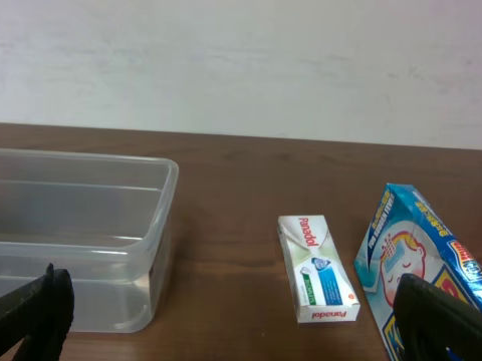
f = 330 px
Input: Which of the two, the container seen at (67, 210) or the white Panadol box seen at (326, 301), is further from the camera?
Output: The container, by depth.
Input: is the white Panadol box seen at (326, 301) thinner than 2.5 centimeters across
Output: No.
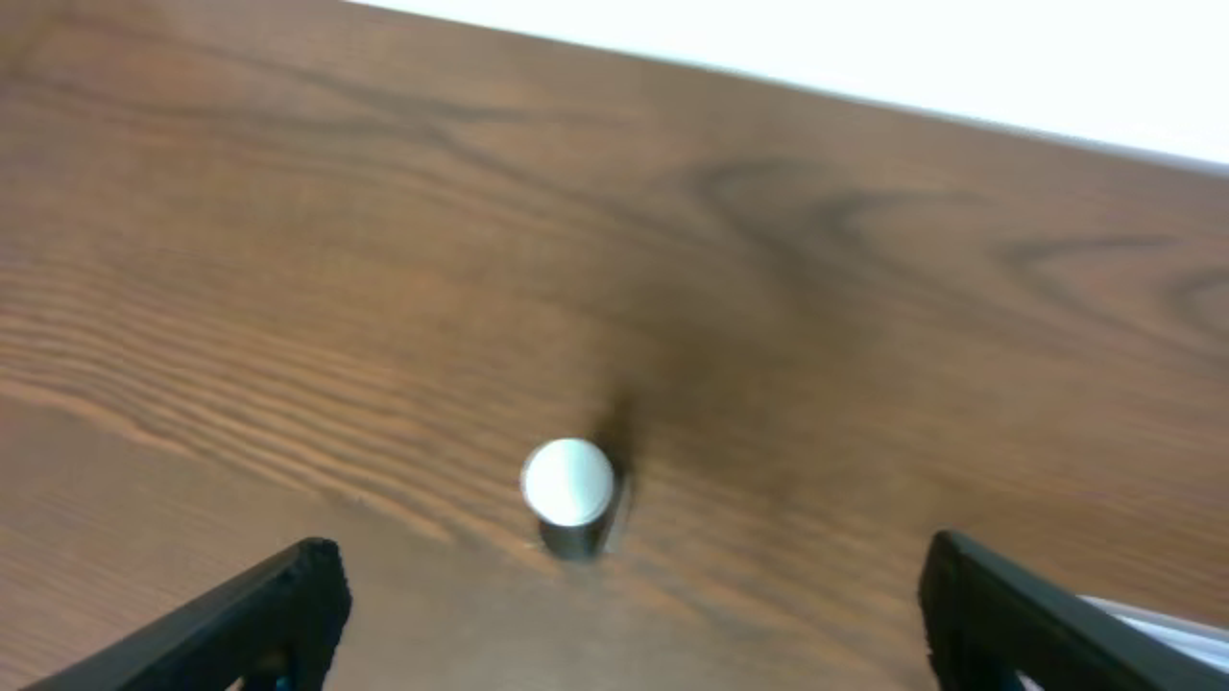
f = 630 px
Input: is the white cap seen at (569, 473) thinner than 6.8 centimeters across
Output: Yes.
